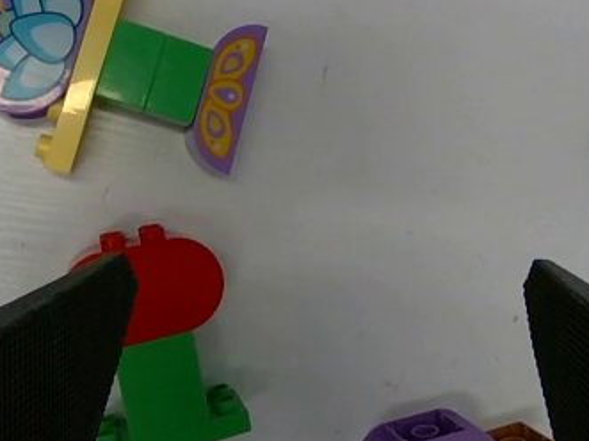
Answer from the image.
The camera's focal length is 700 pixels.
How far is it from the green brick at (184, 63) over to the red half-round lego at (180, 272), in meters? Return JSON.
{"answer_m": 0.084}
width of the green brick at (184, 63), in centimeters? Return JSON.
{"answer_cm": 1.9}
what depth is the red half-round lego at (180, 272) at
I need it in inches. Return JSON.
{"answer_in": 10.9}
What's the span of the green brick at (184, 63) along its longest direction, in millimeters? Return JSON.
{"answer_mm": 32}
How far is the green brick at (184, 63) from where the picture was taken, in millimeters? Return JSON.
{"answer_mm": 277}
